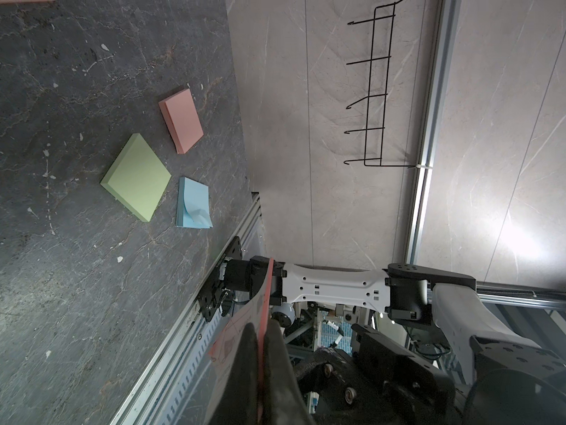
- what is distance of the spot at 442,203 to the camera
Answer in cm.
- The depth is 70.0 cm.
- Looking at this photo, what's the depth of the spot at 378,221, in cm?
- I'd estimate 76.2 cm.
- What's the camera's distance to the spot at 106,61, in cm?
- Close to 23.9 cm.
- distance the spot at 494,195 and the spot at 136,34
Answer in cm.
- ~84.0 cm
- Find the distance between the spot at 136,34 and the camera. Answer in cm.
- Its depth is about 27.8 cm.
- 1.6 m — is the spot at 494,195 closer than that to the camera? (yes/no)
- yes
